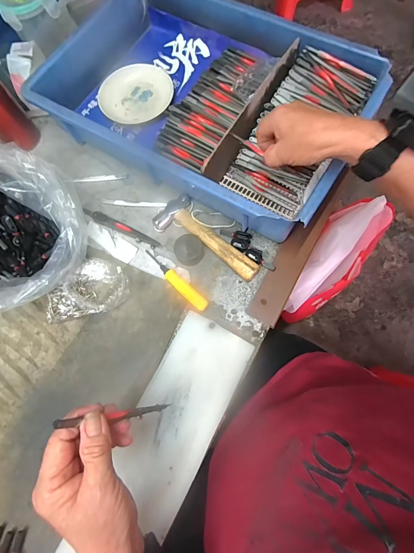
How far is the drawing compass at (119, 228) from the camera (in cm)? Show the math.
Edges: (82, 208), (160, 247)
Real size across the line of sight ≈ 12.3 cm
Size in pixels = √((160 - 82)² + (247 - 208)²) = 87 px
Focal length ≈ 300 px
Distance from the camera = focal length × real size / size in pixels = 300 × 12.3 / 87 = 42.4 cm
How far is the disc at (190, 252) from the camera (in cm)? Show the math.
Edges: (189, 233), (189, 266)
Real size across the line of sight ≈ 4.4 cm
Size in pixels = 266 - 233 = 33 px
Distance from the camera = focal length × real size / size in pixels = 300 × 4.4 / 33 = 40.0 cm
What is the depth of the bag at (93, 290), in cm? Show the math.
Edges: (46, 299), (128, 280)
Real size across the line of sight ≈ 11.0 cm
Size in pixels = √((128 - 46)² + (299 - 280)²) = 84 px
Distance from the camera = focal length × real size / size in pixels = 300 × 11.0 / 84 = 39.3 cm
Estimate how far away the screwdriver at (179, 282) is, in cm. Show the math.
Edges: (145, 251), (206, 307)
Real size across the line of sight ≈ 10.9 cm
Size in pixels = √((206 - 145)² + (307 - 251)²) = 83 px
Distance from the camera = focal length × real size / size in pixels = 300 × 10.9 / 83 = 39.4 cm
